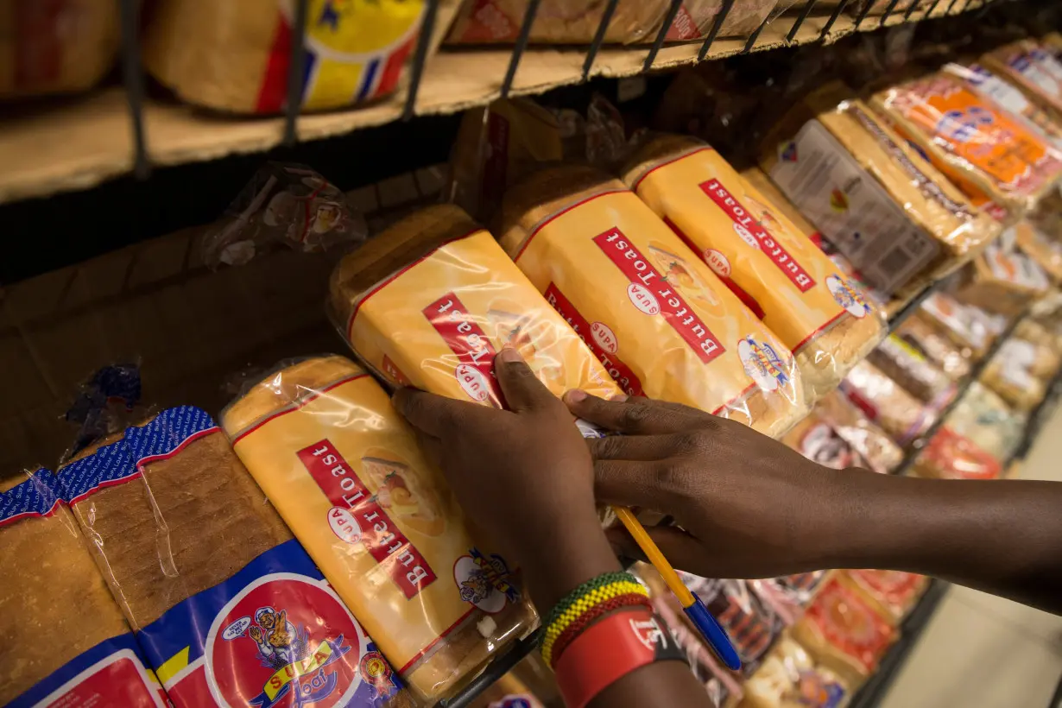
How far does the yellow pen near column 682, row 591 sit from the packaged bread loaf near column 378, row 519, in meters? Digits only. 0.190
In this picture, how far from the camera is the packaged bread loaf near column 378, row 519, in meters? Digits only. 0.473
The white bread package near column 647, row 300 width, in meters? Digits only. 0.104
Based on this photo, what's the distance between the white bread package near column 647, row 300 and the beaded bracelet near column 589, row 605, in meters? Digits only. 0.250
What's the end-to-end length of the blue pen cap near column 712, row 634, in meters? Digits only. 0.052
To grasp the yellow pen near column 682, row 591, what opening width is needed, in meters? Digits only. 0.008
